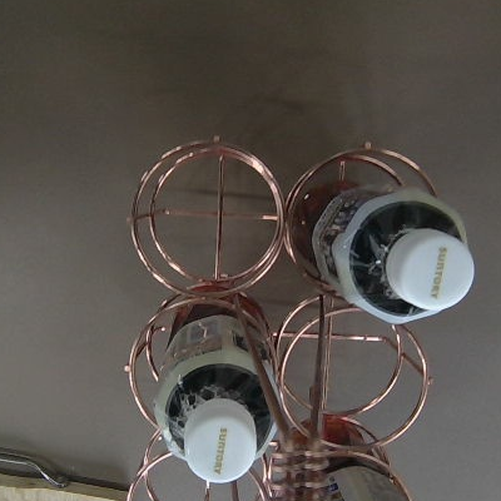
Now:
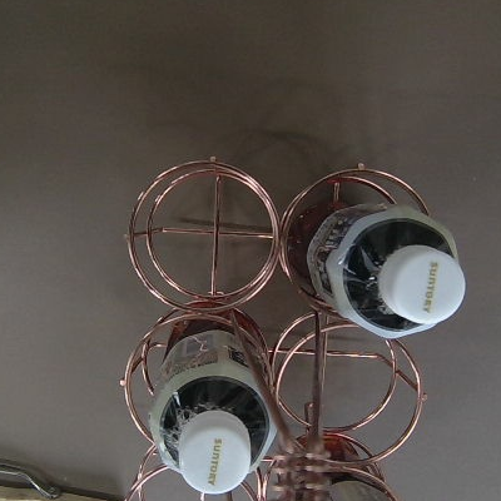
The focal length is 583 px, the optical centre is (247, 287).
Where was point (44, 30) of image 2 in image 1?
[52, 31]
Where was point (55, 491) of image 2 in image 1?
[63, 480]
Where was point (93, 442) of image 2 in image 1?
[100, 432]
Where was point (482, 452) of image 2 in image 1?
[478, 441]
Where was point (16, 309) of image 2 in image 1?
[25, 304]
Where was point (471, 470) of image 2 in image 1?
[467, 458]
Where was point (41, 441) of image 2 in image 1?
[50, 431]
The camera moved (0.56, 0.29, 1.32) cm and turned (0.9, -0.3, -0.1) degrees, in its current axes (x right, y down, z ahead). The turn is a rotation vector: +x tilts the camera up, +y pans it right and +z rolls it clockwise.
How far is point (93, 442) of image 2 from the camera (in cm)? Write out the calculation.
Same point in image 1: (100, 432)
Lens distortion: small
Without the rotation = (100, 432) rotated by (-0.9, 0.3, 0.1) degrees = (102, 441)
Shift in x = 102 − 93 = 9 px, too small to triangulate
Estimated depth ≈ 51.3 cm
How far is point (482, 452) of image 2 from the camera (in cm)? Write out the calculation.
Same point in image 1: (478, 441)
Lens distortion: small
Without the rotation = (478, 441) rotated by (-0.9, 0.3, 0.1) degrees = (482, 452)
Shift in x = 482 − 482 = 0 px, too small to triangulate
Estimated depth ≈ 47.7 cm
